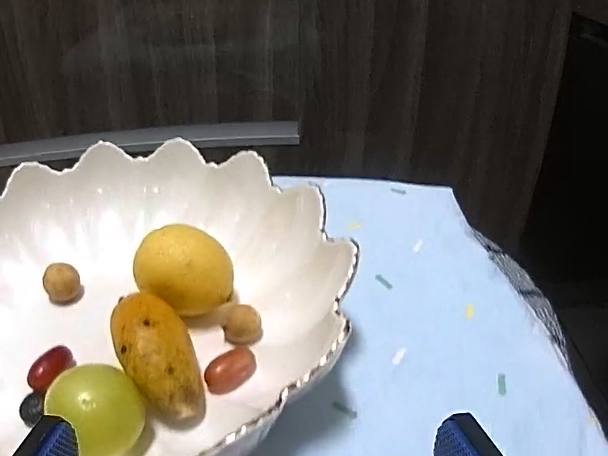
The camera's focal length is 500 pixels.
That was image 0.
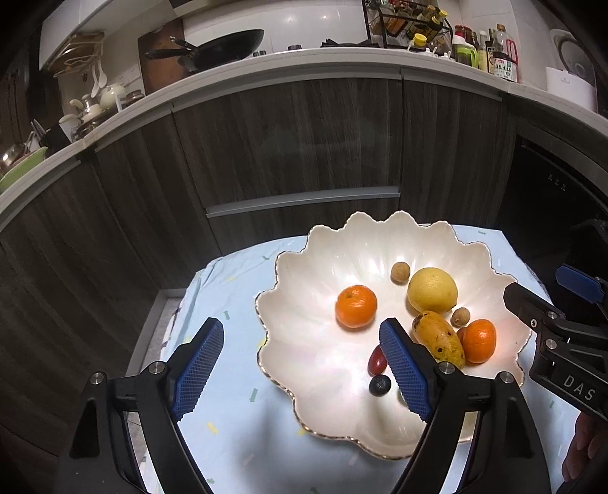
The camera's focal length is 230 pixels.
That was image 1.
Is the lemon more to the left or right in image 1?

right

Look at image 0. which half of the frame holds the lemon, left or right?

left

